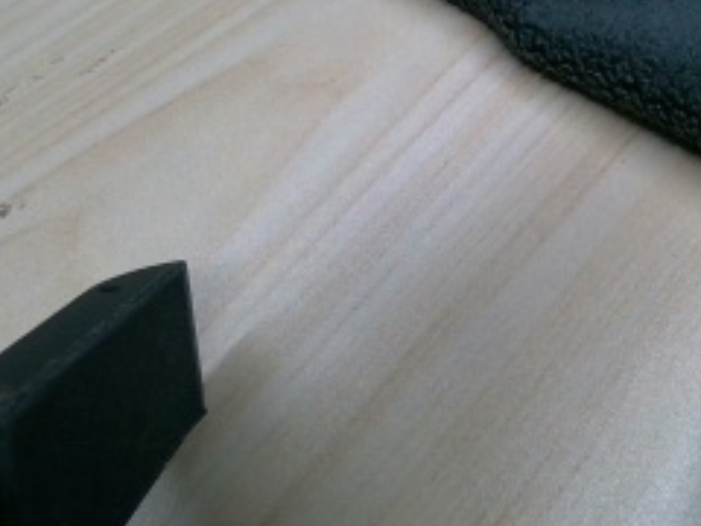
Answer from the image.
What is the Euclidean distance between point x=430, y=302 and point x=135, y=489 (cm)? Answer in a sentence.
It's about 5.0 centimeters.
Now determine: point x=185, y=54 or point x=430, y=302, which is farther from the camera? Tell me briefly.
Point x=185, y=54, by depth.
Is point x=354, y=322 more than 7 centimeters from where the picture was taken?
Yes.
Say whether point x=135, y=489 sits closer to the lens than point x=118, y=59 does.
Yes.
